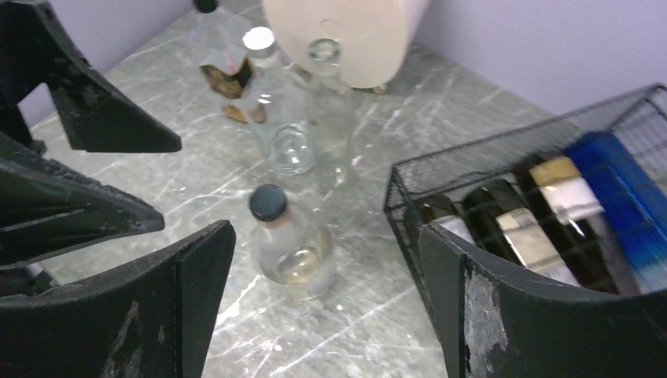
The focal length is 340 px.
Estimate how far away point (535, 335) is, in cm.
6.2
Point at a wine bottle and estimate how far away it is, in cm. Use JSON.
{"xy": [510, 235], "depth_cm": 42.1}
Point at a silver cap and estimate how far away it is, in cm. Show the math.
Location: (258, 38)
Edges: (245, 46), (274, 40)
Span in pixels = sqrt((274 - 245)^2 + (46 - 40)^2) = 30 px
Physical span ≈ 3.1 cm
Depth = focal length * physical span / span in pixels = 340 * 3.1 / 30 = 35.1 cm
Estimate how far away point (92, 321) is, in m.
0.065
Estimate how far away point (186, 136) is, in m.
0.586
